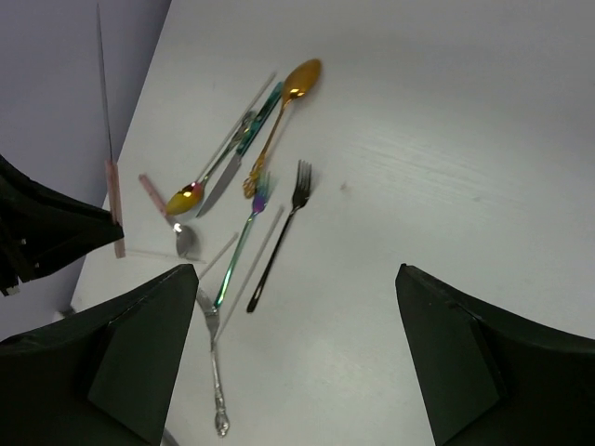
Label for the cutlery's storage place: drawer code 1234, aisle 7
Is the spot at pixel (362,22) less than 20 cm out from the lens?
no
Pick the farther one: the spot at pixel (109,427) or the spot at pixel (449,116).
the spot at pixel (449,116)
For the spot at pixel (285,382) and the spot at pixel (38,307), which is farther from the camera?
the spot at pixel (38,307)
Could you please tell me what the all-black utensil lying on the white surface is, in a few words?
A fork
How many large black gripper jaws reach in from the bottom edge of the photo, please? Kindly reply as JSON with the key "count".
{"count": 2}
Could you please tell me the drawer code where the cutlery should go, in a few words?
Drawer code 1234
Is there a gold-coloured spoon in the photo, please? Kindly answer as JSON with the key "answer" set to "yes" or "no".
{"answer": "yes"}
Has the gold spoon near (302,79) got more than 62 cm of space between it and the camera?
no
